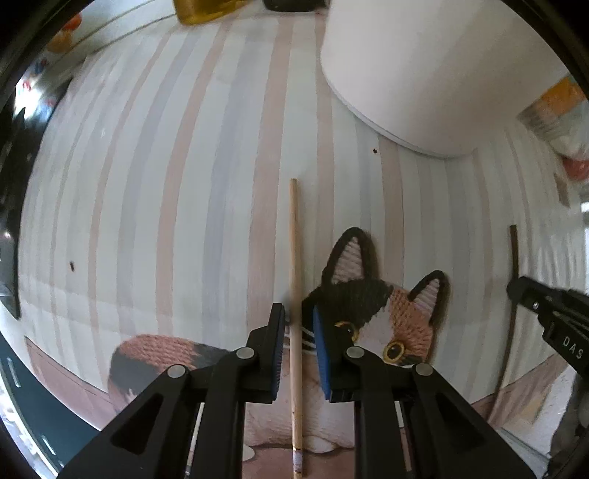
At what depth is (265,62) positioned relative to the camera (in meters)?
0.127

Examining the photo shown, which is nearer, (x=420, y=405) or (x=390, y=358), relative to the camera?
(x=420, y=405)

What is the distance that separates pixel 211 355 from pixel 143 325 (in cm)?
5.0

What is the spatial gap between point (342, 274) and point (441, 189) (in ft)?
0.295

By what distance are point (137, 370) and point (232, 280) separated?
101 mm

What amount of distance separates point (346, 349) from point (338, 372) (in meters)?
0.010

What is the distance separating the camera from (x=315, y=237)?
0.121m

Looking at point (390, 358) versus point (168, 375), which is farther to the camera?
point (390, 358)

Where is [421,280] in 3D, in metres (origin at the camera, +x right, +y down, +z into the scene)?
(0.076, 0.018, 0.122)

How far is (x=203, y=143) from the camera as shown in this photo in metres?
0.122

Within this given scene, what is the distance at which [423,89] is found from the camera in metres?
0.071

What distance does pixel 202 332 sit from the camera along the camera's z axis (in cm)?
11.6

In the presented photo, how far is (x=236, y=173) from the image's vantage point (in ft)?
0.399

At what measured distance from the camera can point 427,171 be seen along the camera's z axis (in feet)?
0.410

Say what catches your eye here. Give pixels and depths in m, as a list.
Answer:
- striped mat [183, 184]: 0.120 m

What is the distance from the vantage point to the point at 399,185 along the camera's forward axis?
4.91 inches

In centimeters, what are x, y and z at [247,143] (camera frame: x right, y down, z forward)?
(-3.0, -6.5, 12.3)
